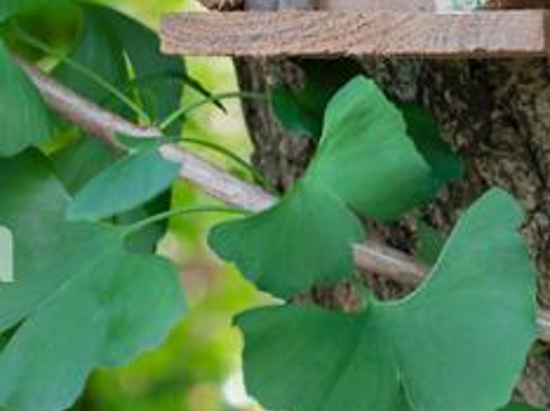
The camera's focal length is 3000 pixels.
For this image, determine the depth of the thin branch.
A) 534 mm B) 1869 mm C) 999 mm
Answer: C
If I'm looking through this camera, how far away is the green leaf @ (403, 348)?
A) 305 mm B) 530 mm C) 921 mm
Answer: C
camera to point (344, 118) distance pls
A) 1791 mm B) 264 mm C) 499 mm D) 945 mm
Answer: D
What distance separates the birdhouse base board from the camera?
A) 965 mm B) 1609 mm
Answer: A
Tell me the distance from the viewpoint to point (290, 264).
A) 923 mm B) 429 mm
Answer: A
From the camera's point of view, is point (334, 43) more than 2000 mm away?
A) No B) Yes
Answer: A
